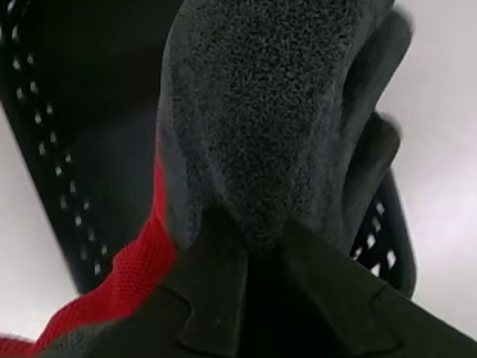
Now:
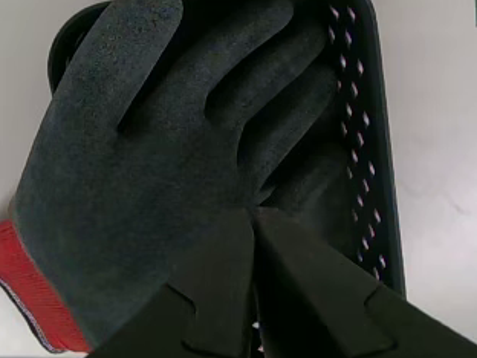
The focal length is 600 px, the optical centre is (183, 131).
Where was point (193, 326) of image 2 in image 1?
on the gripper
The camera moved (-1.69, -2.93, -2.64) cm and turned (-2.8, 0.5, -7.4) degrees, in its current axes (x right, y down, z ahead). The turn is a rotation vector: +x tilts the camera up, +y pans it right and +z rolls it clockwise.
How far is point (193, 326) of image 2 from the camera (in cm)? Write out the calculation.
Same point in image 1: it moves with the camera, so can't triangulate
Estimated depth ≈ 6.2 cm
